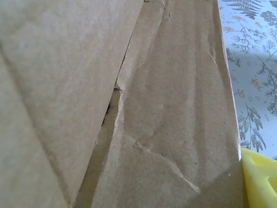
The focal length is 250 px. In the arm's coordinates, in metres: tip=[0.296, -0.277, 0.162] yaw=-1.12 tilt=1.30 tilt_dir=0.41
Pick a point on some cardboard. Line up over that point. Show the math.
Cardboard: pixel (161, 113)
Going straight down, the gripper lands at: (161, 165)
Error right in the image ≈ -0.003 m
Error up in the image ≈ 0.006 m
Image right, in the arm's axes = (cos(yaw), sin(yaw)) = (cos(-1.12), sin(-1.12)) = (0.436, -0.900)
Image up, in the arm's axes = (-sin(yaw), cos(yaw)) = (0.900, 0.436)
Move = error right × image right + error up × image up = -0.003 × (0.436, -0.900) + 0.006 × (0.900, 0.436) = (0.004, 0.005) m
Target = tip + move = (0.296, -0.277) + (0.004, 0.005) = (0.300, -0.272) m
Length of the move = √(0.004² + 0.005²) = 0.006 m
Lined up before moving (within 0.02 m)? 0.006 < 0.02, so yes
